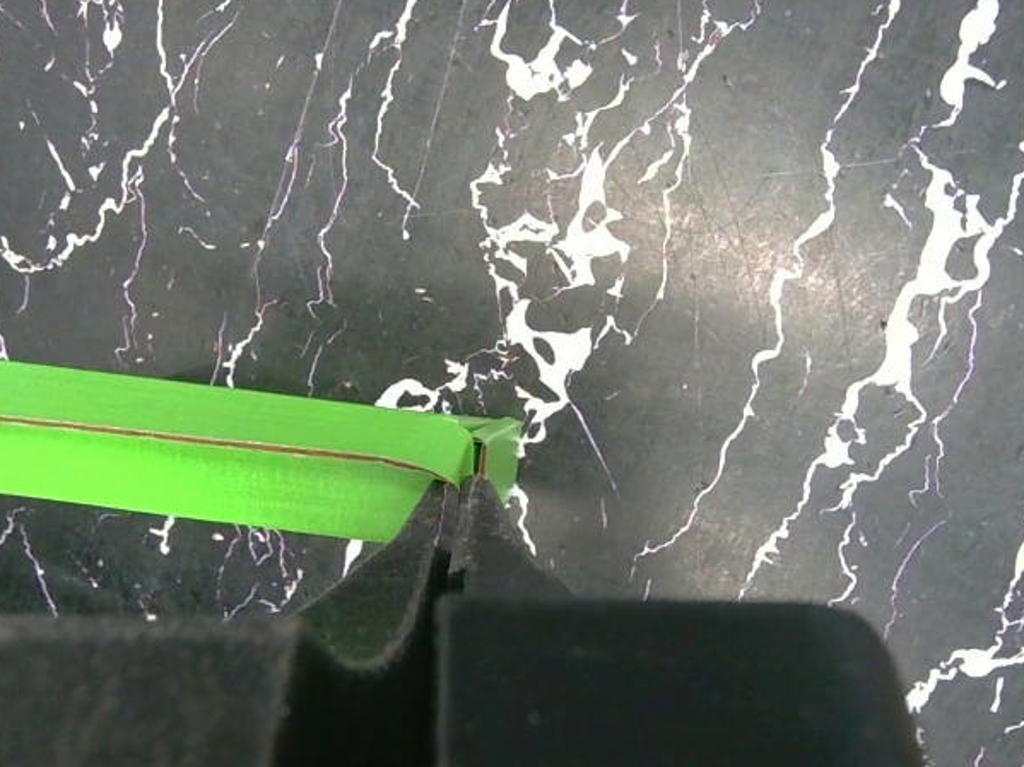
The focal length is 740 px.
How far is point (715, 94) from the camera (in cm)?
21.3
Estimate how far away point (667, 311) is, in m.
0.22
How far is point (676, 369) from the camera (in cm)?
22.7
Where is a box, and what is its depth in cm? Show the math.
Location: (183, 448)
Edge pixels: (184, 519), (200, 385)
Span in the image = √((200 − 184)² + (519 − 385)²) = 135 px
True span ≈ 3.0 cm
Depth = focal length × true span ÷ span in the image = 740 × 3.0 ÷ 135 = 16.4 cm
